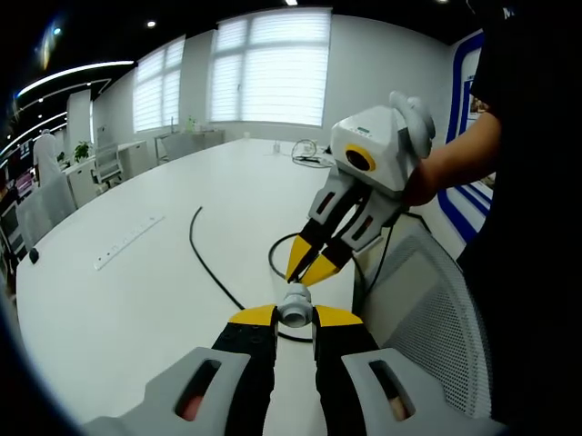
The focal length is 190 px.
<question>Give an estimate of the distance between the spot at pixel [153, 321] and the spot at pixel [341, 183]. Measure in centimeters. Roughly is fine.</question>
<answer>37 centimeters.</answer>
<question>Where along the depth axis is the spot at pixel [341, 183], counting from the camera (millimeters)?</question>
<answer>195 millimeters.</answer>
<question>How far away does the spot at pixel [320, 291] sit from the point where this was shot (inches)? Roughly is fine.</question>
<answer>14 inches.</answer>
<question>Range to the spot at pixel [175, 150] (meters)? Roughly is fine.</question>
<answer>1.36 meters.</answer>
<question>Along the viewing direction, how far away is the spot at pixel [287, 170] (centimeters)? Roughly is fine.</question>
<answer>102 centimeters.</answer>
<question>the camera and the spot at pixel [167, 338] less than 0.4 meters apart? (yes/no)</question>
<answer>Yes.</answer>
